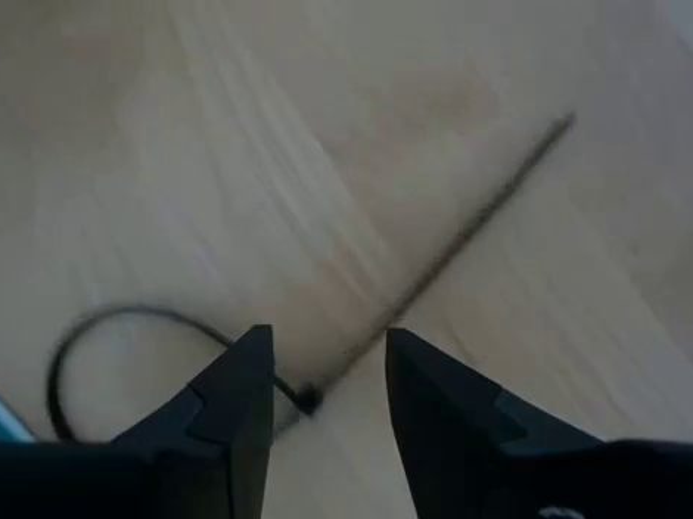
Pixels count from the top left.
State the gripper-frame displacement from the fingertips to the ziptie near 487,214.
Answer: Right by 4.6 centimeters, up by 2.4 centimeters, forward by 2.9 centimeters.
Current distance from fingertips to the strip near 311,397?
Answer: Approximately 3.3 centimeters.
